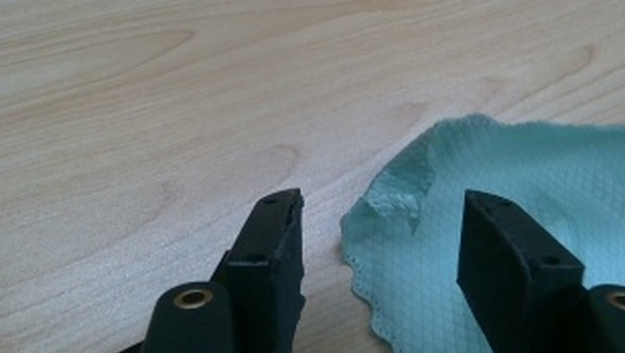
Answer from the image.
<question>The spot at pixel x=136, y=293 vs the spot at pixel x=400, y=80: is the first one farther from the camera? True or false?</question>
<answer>False</answer>
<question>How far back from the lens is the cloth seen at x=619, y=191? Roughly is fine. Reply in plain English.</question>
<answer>The distance from the camera to the cloth seen at x=619, y=191 is 136 mm.</answer>
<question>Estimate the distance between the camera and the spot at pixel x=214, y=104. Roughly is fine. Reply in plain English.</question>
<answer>The photo places the spot at pixel x=214, y=104 at a depth of 160 mm.</answer>
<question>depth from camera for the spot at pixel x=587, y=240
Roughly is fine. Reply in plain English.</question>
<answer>The scene depth at the spot at pixel x=587, y=240 is 130 mm.</answer>
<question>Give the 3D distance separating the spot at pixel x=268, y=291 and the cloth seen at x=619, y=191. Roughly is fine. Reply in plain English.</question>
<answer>The Euclidean distance from the spot at pixel x=268, y=291 to the cloth seen at x=619, y=191 measures 125 mm.</answer>
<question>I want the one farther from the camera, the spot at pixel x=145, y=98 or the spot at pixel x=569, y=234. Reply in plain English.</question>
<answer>For the spot at pixel x=145, y=98 versus the spot at pixel x=569, y=234, the deeper object is the spot at pixel x=145, y=98.</answer>
